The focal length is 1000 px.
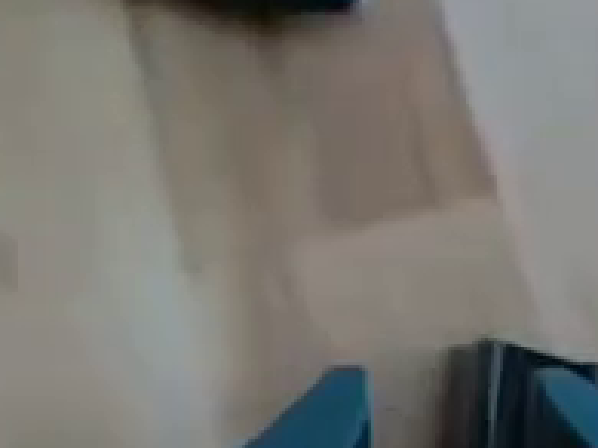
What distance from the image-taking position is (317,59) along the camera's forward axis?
140 millimetres

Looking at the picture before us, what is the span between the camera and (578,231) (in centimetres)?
13.4

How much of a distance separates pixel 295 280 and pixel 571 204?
39 mm

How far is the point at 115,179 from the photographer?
13.7 cm

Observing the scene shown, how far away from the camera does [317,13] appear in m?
0.142

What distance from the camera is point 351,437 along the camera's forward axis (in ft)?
0.279

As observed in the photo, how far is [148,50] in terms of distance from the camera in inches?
5.55

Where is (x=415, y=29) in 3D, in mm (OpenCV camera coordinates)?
(17, -28, 141)

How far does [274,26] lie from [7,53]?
0.037 meters

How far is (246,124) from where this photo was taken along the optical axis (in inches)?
5.44

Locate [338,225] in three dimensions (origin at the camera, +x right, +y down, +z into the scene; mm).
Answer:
(6, 0, 135)

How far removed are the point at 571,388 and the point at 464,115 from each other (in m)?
0.052

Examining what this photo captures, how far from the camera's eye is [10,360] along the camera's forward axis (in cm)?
13.1

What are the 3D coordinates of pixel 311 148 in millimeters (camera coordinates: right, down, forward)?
(2, -10, 137)

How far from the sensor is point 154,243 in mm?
134
